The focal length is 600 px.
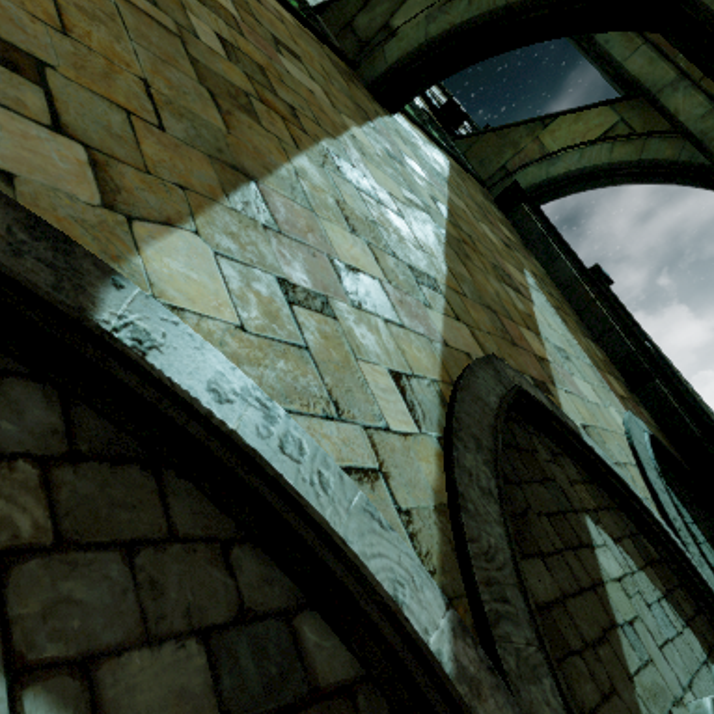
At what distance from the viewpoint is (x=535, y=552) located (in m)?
3.13

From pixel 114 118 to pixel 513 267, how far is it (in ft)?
21.7

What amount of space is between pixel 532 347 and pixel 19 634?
548cm

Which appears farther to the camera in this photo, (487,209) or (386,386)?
(487,209)

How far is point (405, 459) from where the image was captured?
2586 mm

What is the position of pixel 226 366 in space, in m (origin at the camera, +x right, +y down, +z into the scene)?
(-0.43, 0.03, 1.92)

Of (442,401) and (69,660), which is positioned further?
(442,401)

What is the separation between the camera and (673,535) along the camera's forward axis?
5232 millimetres

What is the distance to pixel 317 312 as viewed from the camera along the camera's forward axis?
2.84m

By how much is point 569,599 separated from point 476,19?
22.5 feet

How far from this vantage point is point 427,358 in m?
3.58

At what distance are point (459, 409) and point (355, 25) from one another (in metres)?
7.36

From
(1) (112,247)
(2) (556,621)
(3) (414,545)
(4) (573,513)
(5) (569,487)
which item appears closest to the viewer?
(1) (112,247)

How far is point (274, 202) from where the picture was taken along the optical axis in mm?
3301

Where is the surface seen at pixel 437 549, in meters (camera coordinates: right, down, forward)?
(0.31, 0.76, 2.32)

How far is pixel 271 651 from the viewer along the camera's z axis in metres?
1.51

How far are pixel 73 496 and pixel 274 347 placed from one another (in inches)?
43.7

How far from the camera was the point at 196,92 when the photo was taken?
3.45 metres

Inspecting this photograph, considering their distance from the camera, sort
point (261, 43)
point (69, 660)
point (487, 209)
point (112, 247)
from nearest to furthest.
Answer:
point (69, 660) → point (112, 247) → point (261, 43) → point (487, 209)

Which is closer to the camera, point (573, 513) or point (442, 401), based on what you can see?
point (442, 401)

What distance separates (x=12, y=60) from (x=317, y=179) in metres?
2.18

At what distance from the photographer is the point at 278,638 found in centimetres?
155

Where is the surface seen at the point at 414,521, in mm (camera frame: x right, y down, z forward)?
(222, 647, 2329)
